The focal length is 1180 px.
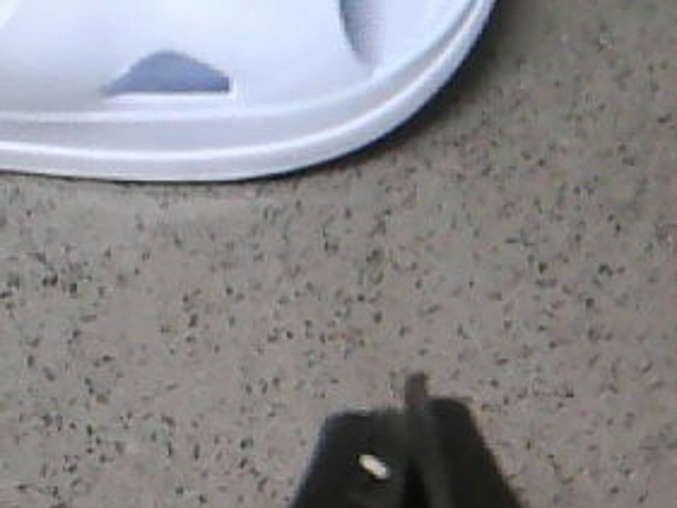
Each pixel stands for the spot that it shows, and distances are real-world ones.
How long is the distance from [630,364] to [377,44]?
104 millimetres

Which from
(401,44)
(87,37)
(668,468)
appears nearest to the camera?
(668,468)

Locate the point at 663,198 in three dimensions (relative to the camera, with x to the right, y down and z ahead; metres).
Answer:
(0.084, -0.014, 0.302)

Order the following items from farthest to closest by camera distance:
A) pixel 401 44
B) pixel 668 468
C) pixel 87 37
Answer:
pixel 401 44 > pixel 87 37 > pixel 668 468

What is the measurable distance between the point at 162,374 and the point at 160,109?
6.6 cm

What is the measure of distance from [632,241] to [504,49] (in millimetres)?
74

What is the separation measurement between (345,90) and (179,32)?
0.044m

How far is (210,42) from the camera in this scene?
292 mm

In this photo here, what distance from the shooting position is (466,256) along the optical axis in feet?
0.967

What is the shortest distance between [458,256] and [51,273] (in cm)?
10.1

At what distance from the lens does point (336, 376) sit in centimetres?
27.7

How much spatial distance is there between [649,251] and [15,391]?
0.155 meters

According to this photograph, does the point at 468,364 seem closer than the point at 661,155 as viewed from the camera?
Yes

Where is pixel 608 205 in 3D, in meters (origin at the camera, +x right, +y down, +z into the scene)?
(0.069, -0.012, 0.302)

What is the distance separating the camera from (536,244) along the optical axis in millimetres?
296

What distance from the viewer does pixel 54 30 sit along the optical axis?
0.936ft

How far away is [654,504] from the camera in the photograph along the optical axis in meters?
0.256

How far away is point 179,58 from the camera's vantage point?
293 millimetres

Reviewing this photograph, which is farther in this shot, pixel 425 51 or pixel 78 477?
pixel 425 51

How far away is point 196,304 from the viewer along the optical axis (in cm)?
29.1

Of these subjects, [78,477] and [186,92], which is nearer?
[78,477]

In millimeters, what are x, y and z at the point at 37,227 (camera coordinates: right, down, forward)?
(-77, -7, 306)

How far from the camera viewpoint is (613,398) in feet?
0.888
